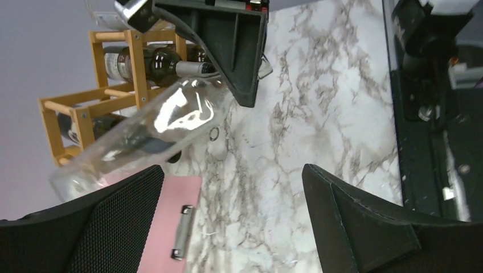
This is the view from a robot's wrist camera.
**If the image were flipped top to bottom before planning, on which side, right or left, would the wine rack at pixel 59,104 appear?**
left

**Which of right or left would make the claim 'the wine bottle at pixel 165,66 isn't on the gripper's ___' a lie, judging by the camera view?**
left

